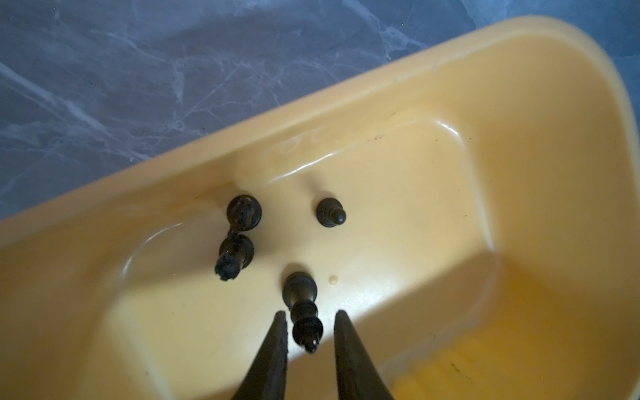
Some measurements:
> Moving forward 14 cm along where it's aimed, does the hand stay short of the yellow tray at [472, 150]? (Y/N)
N.
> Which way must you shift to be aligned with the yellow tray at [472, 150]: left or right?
Right.
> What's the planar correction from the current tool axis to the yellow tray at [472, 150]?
Right by 10.1 cm, then up by 4.8 cm.
